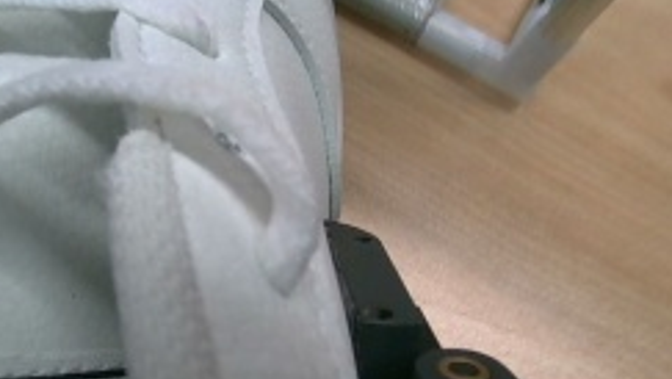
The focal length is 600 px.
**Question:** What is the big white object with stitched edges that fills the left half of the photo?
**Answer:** It is a white sneaker seen close up.

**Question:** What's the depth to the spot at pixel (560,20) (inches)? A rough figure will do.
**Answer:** 6 inches

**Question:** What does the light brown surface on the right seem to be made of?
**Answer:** It seems to be made of wood or a wood-look material.

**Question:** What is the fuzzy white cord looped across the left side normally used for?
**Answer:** Tying a shoe closed

